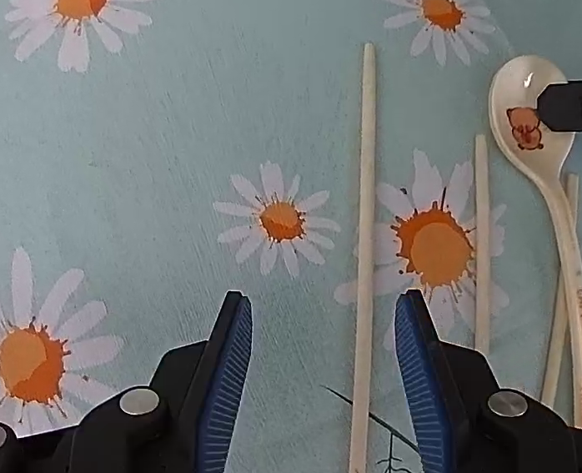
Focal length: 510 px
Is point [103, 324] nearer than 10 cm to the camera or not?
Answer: no
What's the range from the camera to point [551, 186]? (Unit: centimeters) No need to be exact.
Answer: 18 cm
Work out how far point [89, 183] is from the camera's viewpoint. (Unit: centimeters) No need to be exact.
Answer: 16 cm
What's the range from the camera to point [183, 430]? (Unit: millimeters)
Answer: 81 mm
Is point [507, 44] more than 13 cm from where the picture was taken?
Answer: yes
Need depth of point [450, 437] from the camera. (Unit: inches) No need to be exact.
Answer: 3 in
